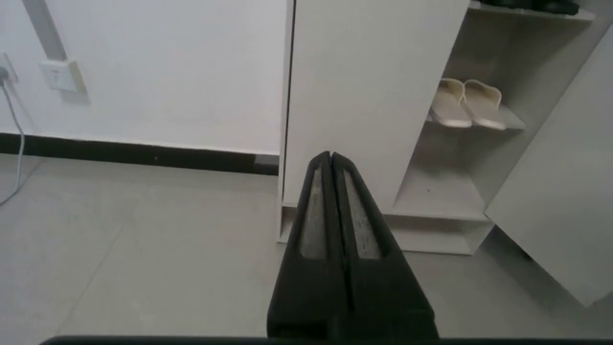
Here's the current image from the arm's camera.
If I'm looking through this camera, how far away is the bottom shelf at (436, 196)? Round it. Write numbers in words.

Sixty-eight centimetres.

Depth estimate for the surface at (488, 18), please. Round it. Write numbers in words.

Sixty-three centimetres.

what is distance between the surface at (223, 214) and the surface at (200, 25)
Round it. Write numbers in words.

Forty-two centimetres.

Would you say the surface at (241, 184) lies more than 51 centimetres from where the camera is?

Yes.

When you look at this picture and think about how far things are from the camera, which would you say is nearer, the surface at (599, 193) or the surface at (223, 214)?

The surface at (599, 193).

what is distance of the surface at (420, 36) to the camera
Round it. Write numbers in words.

Forty-two centimetres.

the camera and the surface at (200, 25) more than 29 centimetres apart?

Yes.

